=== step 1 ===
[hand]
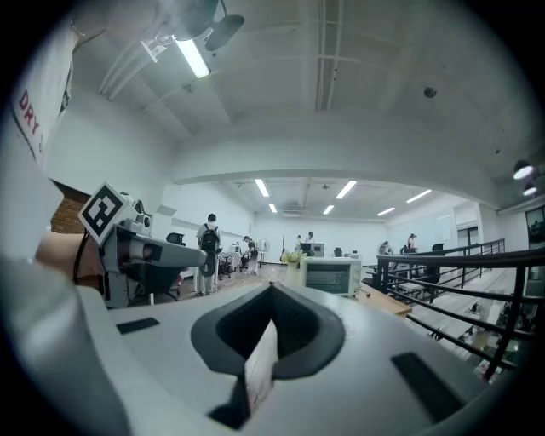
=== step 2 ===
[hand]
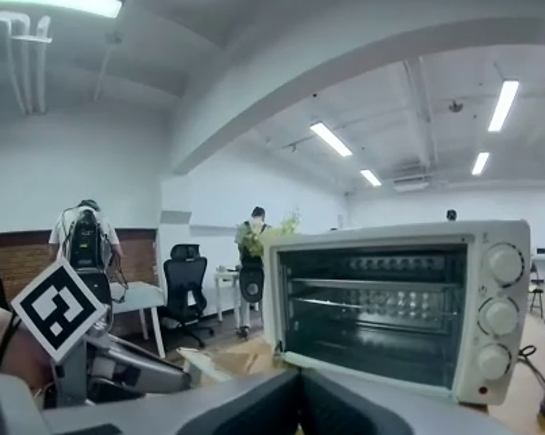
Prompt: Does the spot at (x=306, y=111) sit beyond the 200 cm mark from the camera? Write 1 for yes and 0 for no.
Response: 1

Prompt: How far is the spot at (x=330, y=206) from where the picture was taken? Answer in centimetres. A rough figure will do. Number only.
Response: 546

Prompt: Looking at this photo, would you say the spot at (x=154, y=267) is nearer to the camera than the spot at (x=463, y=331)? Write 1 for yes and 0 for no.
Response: 0

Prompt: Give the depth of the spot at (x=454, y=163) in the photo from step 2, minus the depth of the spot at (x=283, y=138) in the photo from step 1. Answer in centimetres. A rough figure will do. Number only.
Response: 238

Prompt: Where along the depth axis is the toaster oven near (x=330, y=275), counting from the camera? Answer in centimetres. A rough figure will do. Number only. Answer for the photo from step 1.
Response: 78

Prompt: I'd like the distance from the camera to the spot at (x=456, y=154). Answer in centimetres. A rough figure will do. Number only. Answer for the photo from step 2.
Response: 401

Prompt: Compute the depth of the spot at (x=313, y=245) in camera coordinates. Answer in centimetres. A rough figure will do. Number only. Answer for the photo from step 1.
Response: 358

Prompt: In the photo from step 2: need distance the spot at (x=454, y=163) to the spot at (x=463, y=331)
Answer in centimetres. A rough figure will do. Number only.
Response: 618

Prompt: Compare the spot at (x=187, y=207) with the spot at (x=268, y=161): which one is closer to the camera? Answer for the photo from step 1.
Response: spot at (x=268, y=161)

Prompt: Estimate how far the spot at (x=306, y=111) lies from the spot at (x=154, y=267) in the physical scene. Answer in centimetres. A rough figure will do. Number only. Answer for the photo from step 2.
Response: 331

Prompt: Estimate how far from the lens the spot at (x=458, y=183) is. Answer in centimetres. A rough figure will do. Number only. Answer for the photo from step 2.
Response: 411

